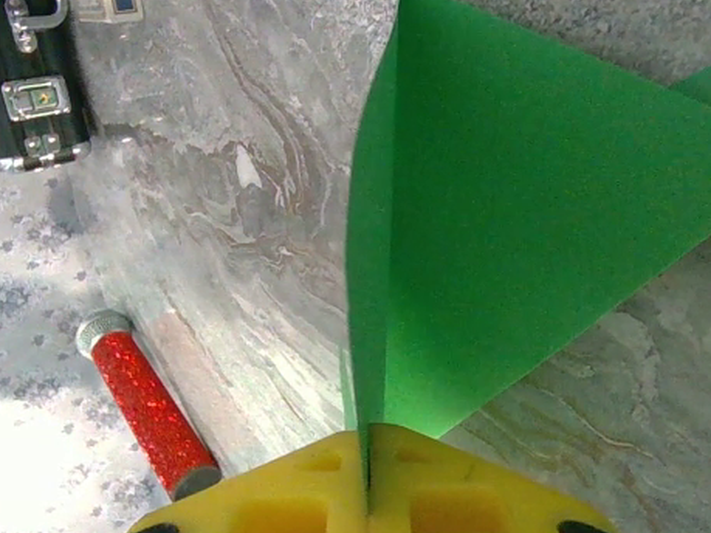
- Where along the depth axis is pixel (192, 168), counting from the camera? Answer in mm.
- roughly 296 mm
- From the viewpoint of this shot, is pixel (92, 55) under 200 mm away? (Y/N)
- N
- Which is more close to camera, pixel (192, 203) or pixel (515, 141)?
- pixel (515, 141)
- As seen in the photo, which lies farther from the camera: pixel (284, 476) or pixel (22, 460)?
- pixel (22, 460)
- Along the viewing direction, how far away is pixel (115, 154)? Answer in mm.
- roughly 433 mm
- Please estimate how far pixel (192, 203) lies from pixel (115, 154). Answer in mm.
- roughly 156 mm
